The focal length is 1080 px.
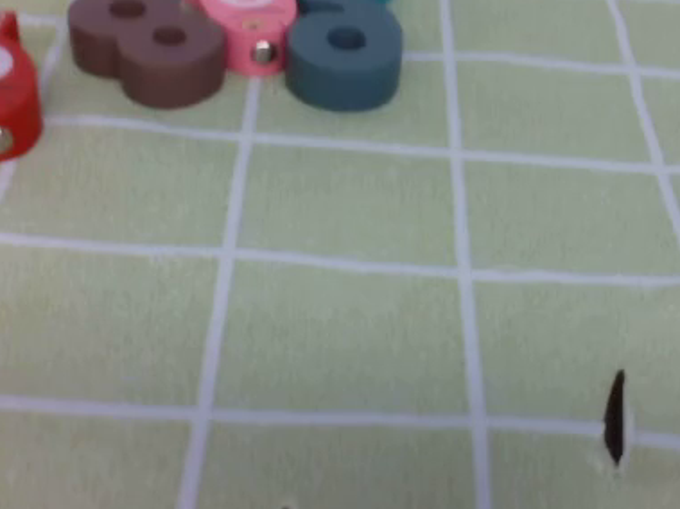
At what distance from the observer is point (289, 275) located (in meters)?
0.224

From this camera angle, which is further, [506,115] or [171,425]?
[506,115]

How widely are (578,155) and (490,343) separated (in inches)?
2.76

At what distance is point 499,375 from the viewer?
0.689 feet

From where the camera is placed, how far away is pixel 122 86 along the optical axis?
263mm

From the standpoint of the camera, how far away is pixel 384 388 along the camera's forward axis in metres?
0.205

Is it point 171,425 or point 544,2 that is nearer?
point 171,425

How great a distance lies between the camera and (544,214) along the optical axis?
9.71 inches

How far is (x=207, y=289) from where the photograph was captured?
218 mm

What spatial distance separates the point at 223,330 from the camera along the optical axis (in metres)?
0.211

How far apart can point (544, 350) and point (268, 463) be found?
62 mm

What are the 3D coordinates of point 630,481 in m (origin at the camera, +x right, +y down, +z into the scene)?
(0.053, 0.041, 0.195)

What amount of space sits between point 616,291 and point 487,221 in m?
0.033

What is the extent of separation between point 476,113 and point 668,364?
8.6cm

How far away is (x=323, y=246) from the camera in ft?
0.758

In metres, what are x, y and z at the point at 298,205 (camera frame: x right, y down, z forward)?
(-0.009, -0.011, 0.240)

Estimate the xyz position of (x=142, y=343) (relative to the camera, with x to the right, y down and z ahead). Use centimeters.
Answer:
(-3.7, 1.7, 20.7)

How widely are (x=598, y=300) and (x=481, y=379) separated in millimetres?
36

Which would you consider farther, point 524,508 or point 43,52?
point 43,52

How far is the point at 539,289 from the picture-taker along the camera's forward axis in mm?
228

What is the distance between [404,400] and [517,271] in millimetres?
45
